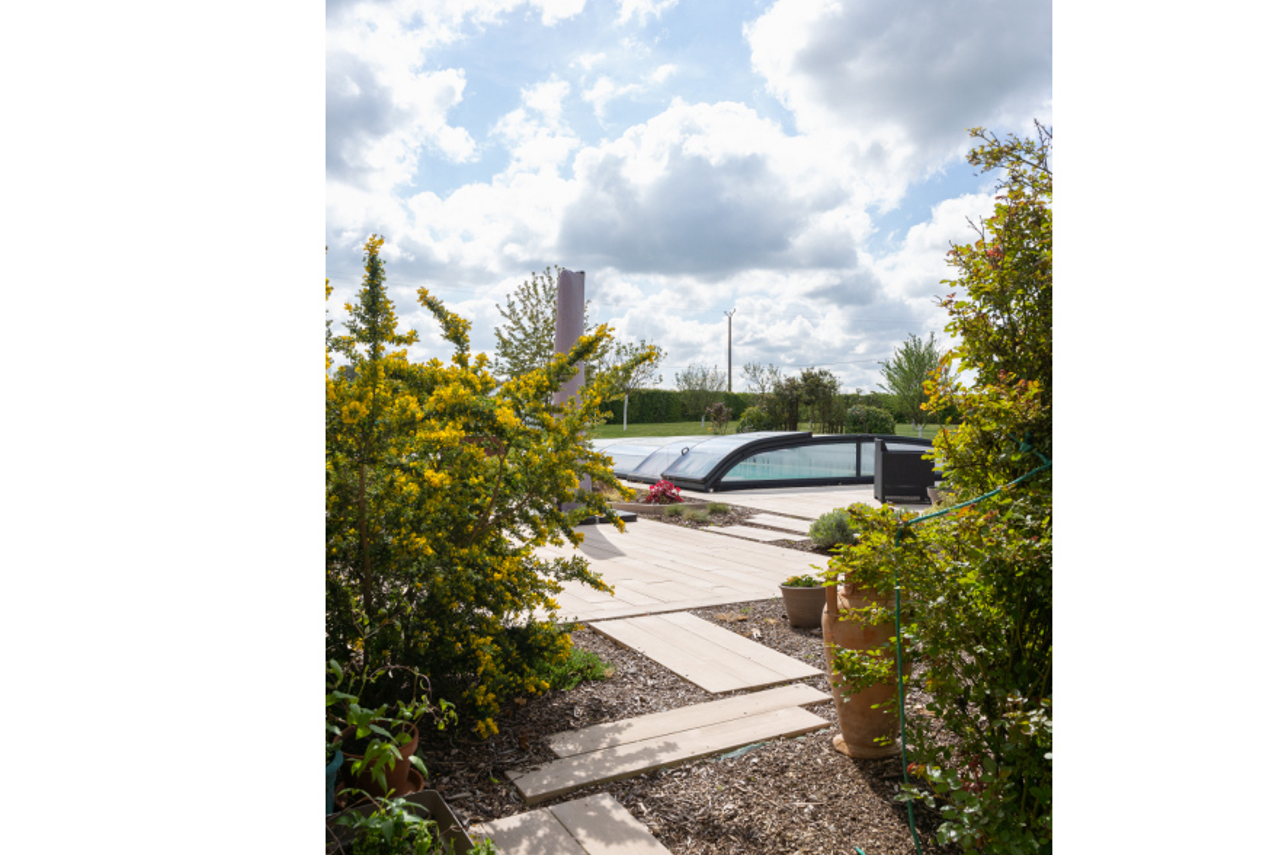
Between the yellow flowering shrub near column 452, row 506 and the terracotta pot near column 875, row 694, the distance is 158 centimeters.
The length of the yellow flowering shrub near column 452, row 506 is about 175 centimeters.
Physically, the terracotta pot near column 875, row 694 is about 60 centimeters in length.
